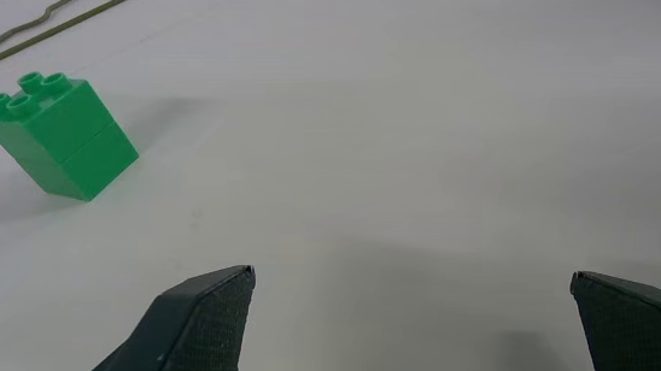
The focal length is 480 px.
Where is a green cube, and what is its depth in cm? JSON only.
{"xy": [65, 131], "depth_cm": 20.0}
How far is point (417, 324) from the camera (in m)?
0.12
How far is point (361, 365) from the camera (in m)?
0.12
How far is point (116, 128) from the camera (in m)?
0.22
